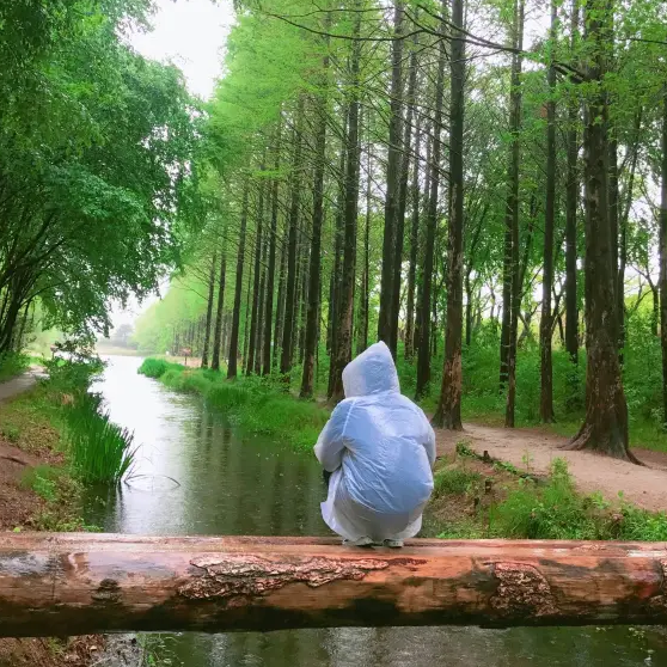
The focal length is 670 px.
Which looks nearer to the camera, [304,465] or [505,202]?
[304,465]

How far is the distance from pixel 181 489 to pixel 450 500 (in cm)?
395

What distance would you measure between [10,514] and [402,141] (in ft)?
45.6

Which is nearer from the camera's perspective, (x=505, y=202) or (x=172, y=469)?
(x=172, y=469)

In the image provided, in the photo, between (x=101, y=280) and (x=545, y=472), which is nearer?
(x=545, y=472)

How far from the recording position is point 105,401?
24.3 meters

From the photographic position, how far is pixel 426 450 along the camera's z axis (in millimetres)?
4262

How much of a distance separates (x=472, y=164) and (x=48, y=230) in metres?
13.4

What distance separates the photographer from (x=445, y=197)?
77.1 feet

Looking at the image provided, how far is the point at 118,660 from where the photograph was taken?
473 cm

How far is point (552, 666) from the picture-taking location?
4960 mm

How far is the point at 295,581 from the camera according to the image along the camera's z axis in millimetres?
3429

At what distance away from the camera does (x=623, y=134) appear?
17327mm

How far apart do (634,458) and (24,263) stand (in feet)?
59.0

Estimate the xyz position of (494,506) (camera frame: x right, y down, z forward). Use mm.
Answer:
(1942, 2085, 8124)

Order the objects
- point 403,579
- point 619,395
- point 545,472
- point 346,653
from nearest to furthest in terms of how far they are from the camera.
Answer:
point 403,579
point 346,653
point 545,472
point 619,395

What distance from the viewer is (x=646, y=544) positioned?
4.18m

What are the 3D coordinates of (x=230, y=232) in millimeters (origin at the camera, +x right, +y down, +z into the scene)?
(-4401, -4301, 28211)

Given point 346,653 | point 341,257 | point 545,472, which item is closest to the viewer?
point 346,653

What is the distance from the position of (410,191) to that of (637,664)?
20.3 metres

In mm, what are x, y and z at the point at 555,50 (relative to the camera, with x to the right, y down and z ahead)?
(3178, -4055, 9491)

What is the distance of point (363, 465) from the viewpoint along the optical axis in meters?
3.98

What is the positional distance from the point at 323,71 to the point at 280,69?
948 millimetres
